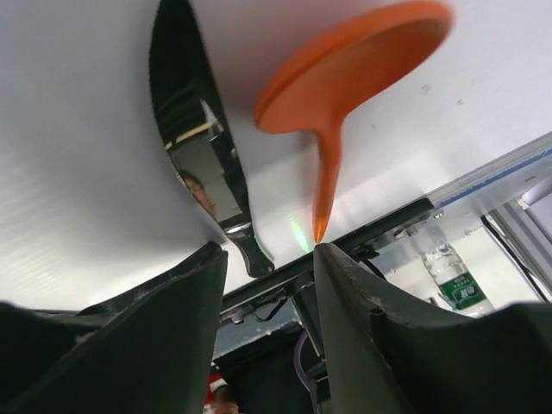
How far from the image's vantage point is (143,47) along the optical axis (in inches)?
2.21

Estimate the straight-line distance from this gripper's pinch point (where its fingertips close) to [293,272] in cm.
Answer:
11.5

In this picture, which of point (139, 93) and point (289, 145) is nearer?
point (139, 93)

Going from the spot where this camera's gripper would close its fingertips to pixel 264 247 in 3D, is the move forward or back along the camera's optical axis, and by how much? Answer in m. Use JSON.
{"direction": "forward", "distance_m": 0.036}

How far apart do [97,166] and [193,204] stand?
1.51 inches

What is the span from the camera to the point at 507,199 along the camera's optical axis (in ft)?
1.504

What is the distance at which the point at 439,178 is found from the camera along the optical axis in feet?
0.707

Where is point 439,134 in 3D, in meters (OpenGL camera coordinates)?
(0.073, 0.031, -0.148)

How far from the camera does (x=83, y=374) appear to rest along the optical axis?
4.6 centimetres

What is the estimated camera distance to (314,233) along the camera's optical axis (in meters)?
0.194

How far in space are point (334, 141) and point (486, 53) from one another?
5.7 cm

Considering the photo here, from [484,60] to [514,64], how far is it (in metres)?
0.021

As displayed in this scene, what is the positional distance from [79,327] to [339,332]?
72 mm

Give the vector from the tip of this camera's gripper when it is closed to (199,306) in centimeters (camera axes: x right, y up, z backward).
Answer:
(-2.0, -1.2, 4.8)

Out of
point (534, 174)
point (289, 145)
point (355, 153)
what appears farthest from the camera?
point (534, 174)

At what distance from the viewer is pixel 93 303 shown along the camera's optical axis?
0.490ft

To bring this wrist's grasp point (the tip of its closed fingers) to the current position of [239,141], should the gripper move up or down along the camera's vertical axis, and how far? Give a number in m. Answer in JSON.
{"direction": "up", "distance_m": 0.035}

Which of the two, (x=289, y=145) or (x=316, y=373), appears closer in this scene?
(x=289, y=145)

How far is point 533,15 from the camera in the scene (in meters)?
0.098

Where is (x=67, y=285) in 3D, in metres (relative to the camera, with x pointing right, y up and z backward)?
(-0.075, -0.029, -0.123)

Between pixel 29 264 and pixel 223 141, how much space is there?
2.80 inches

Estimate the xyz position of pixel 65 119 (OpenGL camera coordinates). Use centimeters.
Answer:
(-3.8, 1.6, -6.2)

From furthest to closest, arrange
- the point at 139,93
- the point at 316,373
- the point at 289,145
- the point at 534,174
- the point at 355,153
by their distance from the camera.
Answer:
the point at 534,174
the point at 316,373
the point at 355,153
the point at 289,145
the point at 139,93

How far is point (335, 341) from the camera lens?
0.329 ft

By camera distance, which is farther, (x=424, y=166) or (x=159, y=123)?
(x=424, y=166)

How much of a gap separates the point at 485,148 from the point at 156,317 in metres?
0.209

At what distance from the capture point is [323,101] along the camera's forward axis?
8.0cm
